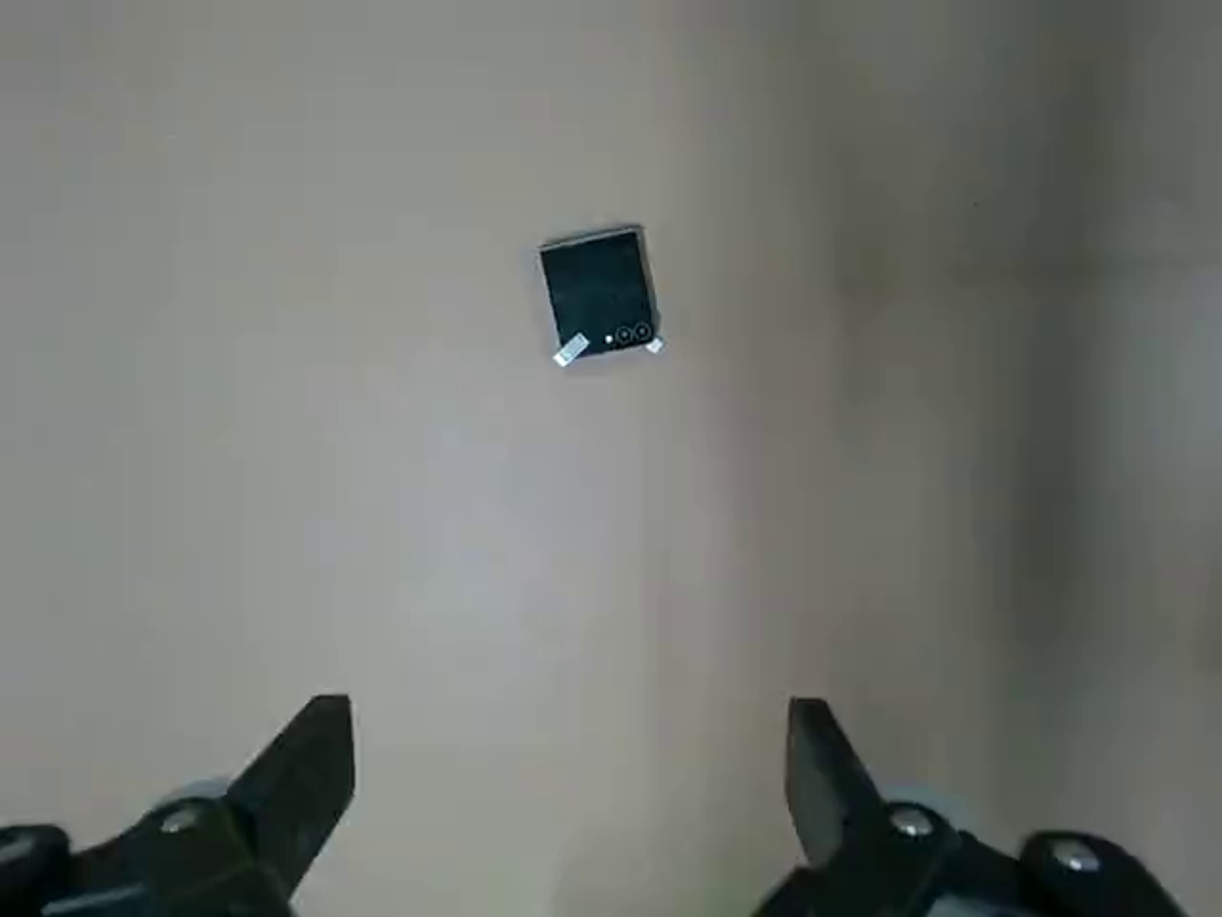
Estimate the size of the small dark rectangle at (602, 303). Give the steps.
Actual size ≈ 8.4 cm
Opposite edges: (589, 233), (611, 349)
Apparent size = √((611 − 589)² + (349 − 233)²) = 118 px
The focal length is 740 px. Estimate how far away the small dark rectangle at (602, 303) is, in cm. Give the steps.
Depth = focal length × actual size ÷ apparent size = 740 × 8.4 ÷ 118 = 52.7 cm
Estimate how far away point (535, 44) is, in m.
0.514
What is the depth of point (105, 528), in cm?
58.5
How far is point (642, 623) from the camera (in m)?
0.595
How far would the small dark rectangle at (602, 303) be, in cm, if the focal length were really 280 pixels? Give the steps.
Depth = focal length × actual size ÷ apparent size = 280 × 8.4 ÷ 118 = 19.9 cm
